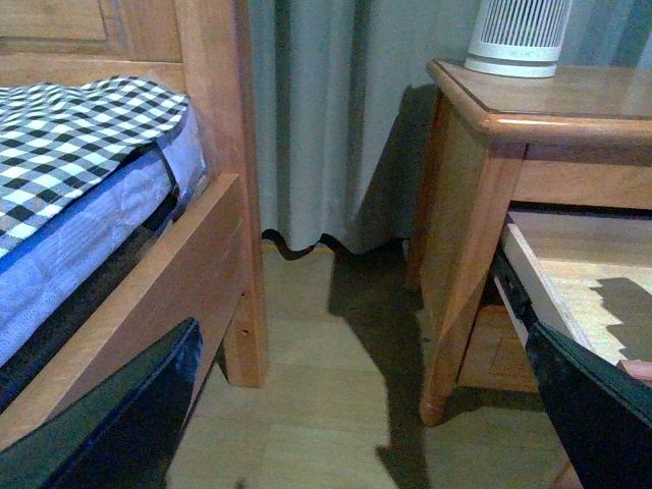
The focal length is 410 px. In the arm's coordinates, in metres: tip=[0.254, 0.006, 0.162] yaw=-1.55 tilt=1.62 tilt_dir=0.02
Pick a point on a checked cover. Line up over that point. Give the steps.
Checked cover: at (71, 133)
Going straight down, the gripper lands: below the picture
Offset right in the picture ≈ -0.189 m
Offset up in the picture ≈ 0.211 m
Picture right, in the arm's axes = (cos(yaw), sin(yaw)) = (cos(-1.55), sin(-1.55)) = (0.021, -1.000)
Picture up, in the arm's axes = (-sin(yaw), cos(yaw)) = (1.000, 0.021)
Move = offset right × picture right + offset up × picture up = -0.189 × (0.021, -1.000) + 0.211 × (1.000, 0.021) = (0.207, 0.193) m
Goal = tip + move = (0.254, 0.006) + (0.207, 0.193) = (0.461, 0.199) m
Distance to move = √(0.207² + 0.193²) = 0.283 m
Lined up to begin with (within 0.02 m)? 0.283 ≥ 0.02, so no
